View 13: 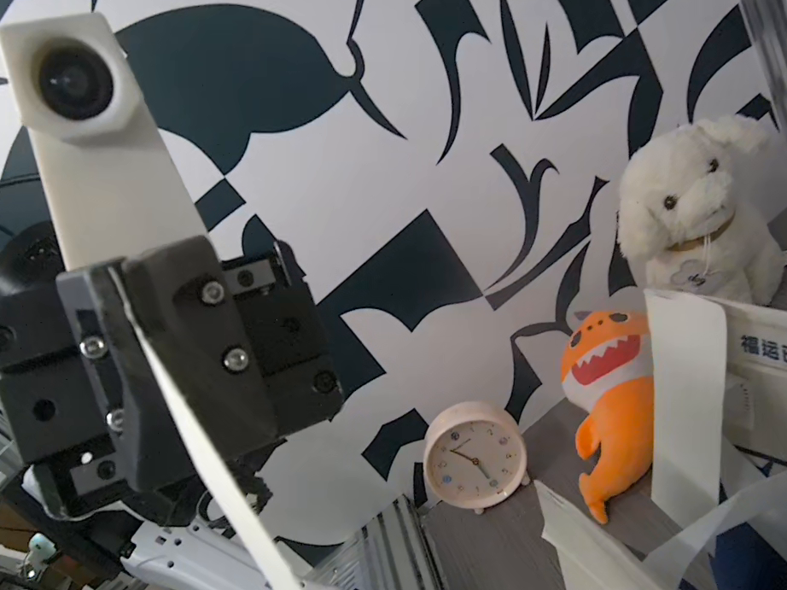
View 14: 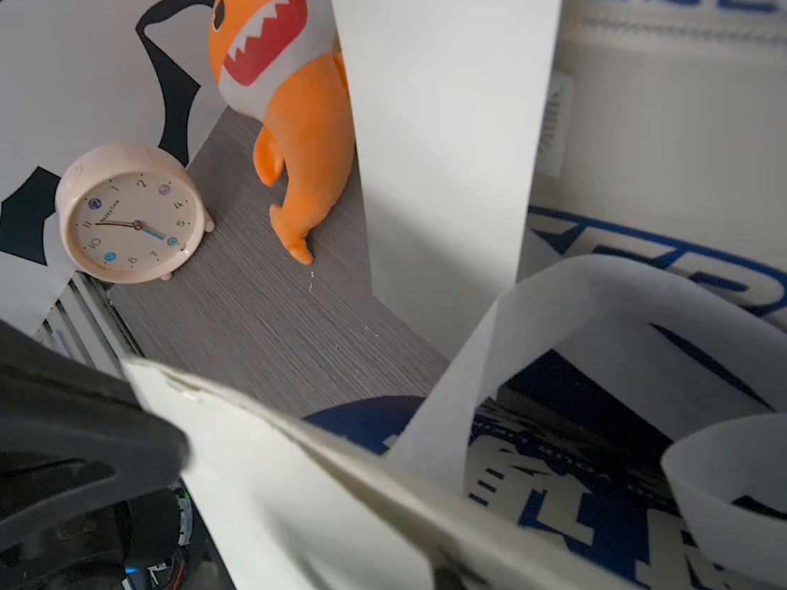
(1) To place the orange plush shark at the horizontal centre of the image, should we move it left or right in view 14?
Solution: right
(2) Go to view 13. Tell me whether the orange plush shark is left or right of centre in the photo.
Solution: right
